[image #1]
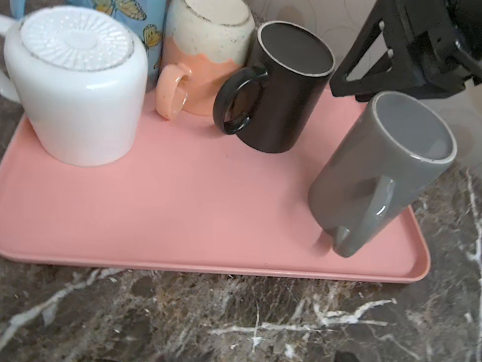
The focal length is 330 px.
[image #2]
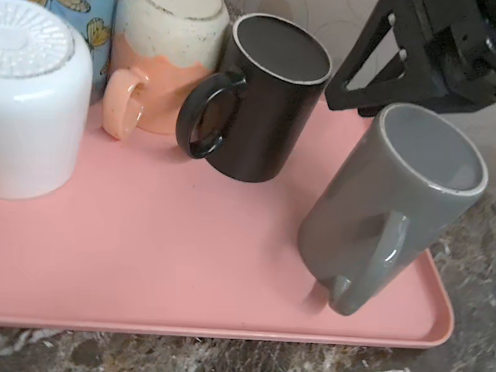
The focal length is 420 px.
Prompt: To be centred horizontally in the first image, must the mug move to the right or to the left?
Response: Left.

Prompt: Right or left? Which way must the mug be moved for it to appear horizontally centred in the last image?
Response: Left.

